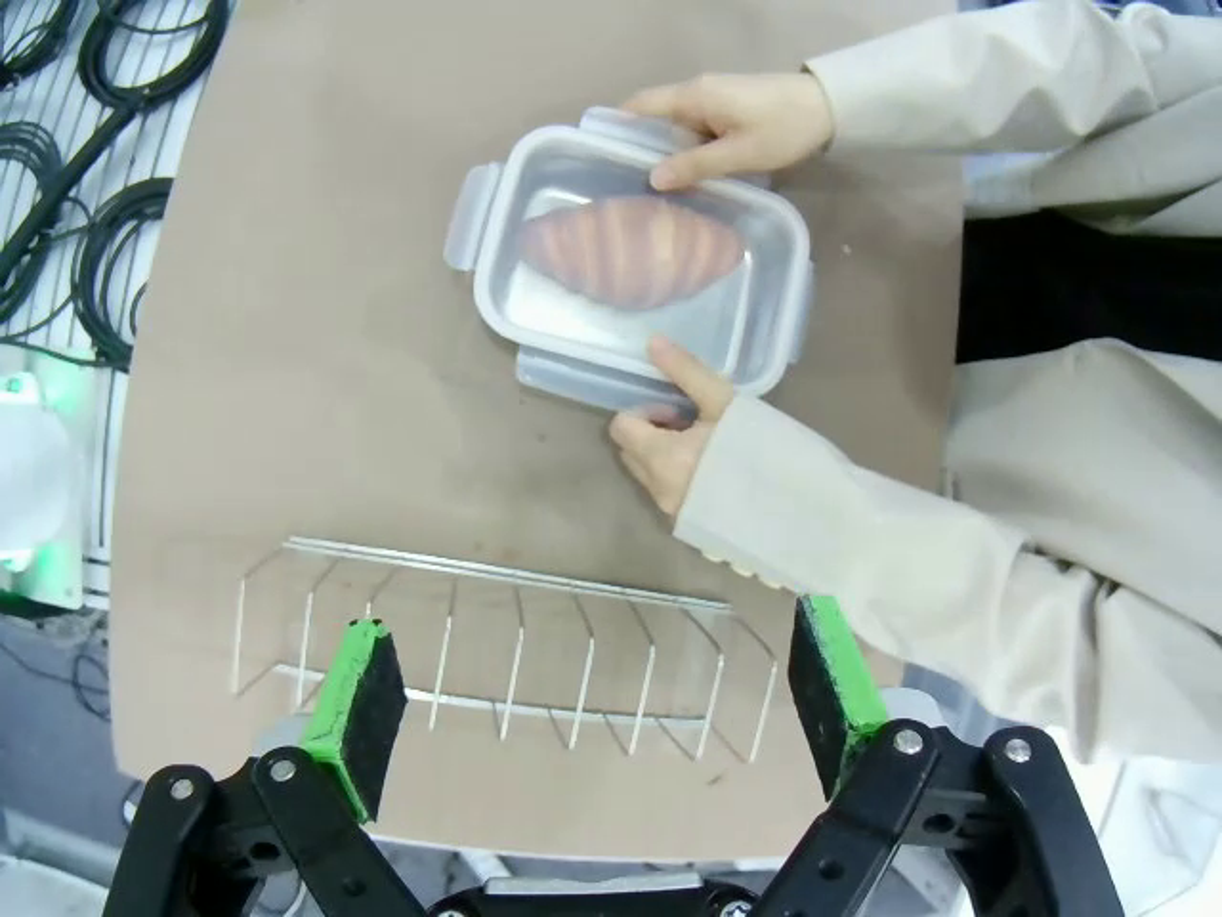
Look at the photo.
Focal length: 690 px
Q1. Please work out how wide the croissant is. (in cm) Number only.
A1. 7.1

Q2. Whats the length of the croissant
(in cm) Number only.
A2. 13.9

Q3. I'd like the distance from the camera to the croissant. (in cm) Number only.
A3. 40.8

